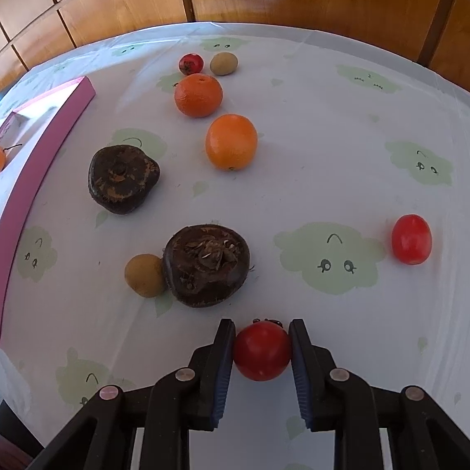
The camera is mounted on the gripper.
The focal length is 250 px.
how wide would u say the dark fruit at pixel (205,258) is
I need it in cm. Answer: Approximately 4.4 cm
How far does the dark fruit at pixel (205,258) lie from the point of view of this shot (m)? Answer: Approximately 0.122 m
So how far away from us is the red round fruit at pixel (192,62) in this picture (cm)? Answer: Approximately 19.2 cm
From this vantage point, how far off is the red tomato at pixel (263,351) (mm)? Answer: Approximately 103 mm
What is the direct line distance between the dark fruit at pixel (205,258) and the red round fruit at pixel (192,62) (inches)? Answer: Approximately 8.4 in
